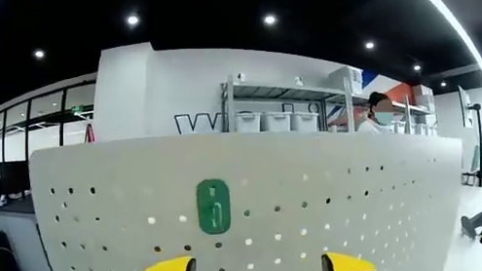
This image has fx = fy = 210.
How broad is the small green tag seen at column 212, row 191 in mm? -> 26 millimetres
From this vantage point, how far off is the small green tag seen at column 212, row 191 in mm? -> 155 millimetres
Depth to the white perforated mounting plate, please. Answer in mm. -> 199 millimetres
